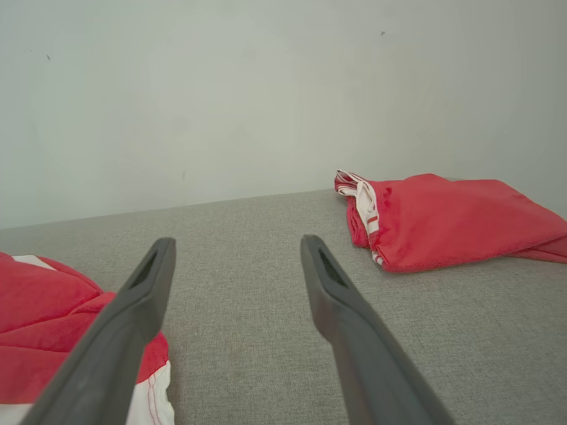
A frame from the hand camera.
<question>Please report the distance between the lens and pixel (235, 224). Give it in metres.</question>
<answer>0.386 meters</answer>
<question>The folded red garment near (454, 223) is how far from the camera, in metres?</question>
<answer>0.313 meters</answer>
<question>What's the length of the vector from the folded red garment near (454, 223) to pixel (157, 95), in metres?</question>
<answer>0.508 meters</answer>
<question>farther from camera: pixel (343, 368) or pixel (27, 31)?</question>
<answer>pixel (27, 31)</answer>
